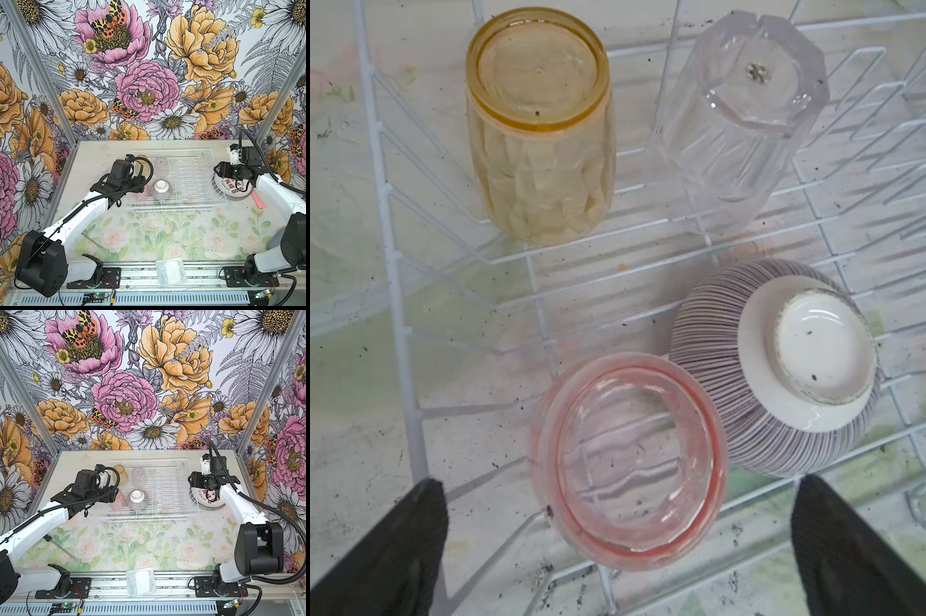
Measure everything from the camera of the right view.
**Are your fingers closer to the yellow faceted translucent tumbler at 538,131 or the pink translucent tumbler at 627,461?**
The yellow faceted translucent tumbler

